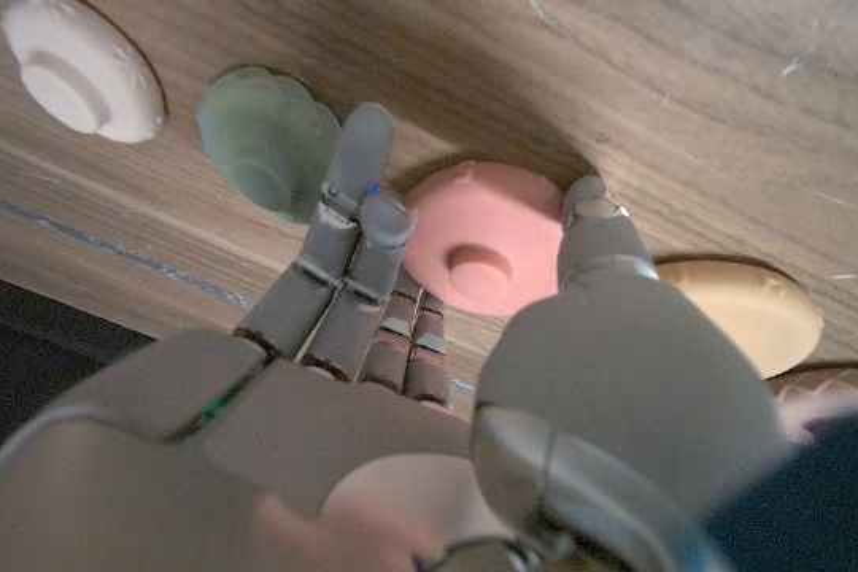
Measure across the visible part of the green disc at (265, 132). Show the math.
Real size ≈ 4.4 cm
Endpoints: (244, 194), (285, 75)
Apparent size = √((285 - 244)² + (194 - 75)²) = 126 px
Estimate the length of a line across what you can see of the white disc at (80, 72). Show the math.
Real size ≈ 4.2 cm
Endpoints: (44, 109), (120, 32)
Apparent size = √((120 - 44)² + (109 - 32)²) = 108 px
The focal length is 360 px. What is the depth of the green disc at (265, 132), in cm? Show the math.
Distance from the camera = focal length · real size / apparent size = 360 · 4.4 / 126 = 12.6 cm
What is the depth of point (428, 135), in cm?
12.9
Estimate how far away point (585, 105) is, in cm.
10.9
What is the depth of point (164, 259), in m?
0.28
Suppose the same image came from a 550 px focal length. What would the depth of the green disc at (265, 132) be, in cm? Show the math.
Distance from the camera = focal length · real size / apparent size = 550 · 4.4 / 126 = 19.2 cm
